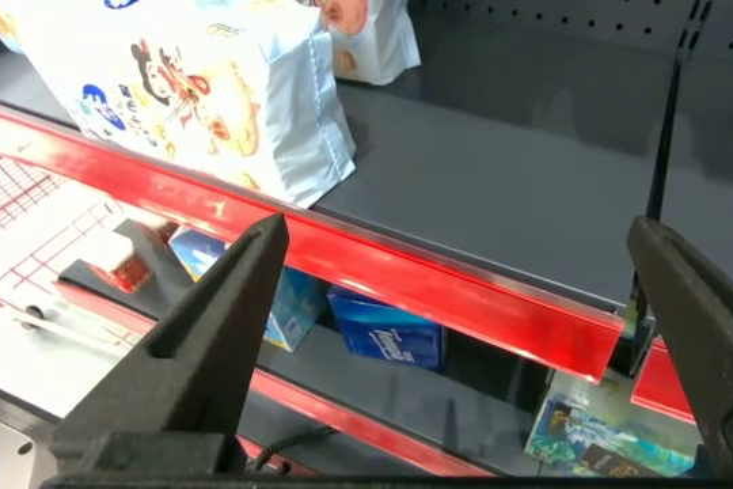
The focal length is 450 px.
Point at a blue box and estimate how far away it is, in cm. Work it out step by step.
Pixel: (386, 333)
Endpoints: (336, 316), (443, 355)
Apparent size = √((443 - 336)² + (355 - 316)²) = 114 px
True size ≈ 15.5 cm
Distance = focal length · true size / apparent size = 450 · 15.5 / 114 = 61.2 cm
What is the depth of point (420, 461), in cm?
60.1
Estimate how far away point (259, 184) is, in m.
0.276
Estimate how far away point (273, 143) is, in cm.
24.6
